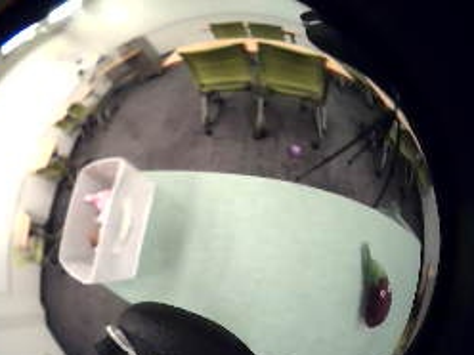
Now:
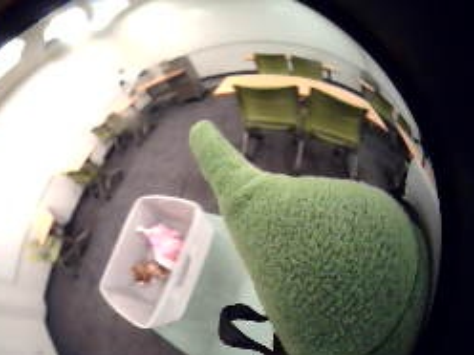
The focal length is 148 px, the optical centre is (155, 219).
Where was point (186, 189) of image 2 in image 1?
[151, 163]
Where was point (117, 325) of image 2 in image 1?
[108, 308]
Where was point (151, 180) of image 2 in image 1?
hidden
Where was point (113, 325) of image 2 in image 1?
[108, 311]
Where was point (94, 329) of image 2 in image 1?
[92, 319]
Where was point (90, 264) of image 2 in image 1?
hidden
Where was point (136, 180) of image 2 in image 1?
hidden
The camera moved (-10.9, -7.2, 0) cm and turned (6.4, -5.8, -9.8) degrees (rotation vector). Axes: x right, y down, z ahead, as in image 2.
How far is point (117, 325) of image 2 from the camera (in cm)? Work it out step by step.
In image 1: (108, 308)
Lens distortion: too large to triangulate
Depth ~ 132.9 cm
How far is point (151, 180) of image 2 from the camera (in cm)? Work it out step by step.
In image 1: hidden, so can't triangulate
Depth ~ 192.5 cm
